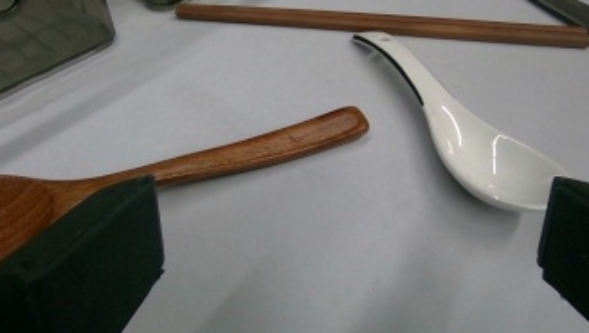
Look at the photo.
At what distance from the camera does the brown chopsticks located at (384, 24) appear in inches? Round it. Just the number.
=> 9
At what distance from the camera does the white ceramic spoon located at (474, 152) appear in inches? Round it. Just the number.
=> 6
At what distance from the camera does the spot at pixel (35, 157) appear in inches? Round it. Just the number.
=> 6
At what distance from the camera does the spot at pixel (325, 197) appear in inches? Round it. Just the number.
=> 6
